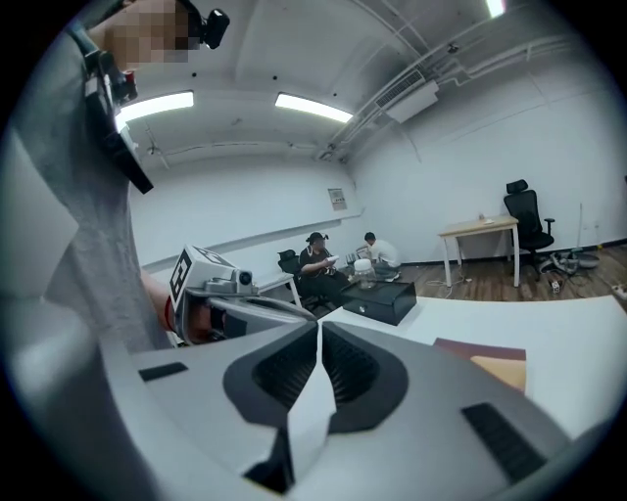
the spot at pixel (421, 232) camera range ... 2.62 meters.
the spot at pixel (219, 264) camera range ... 0.16 meters.
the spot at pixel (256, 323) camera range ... 0.11 meters.
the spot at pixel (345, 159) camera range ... 3.60 meters.
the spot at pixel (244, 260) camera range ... 2.33 meters.
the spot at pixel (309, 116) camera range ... 2.16 meters.
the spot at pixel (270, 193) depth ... 2.63 meters.
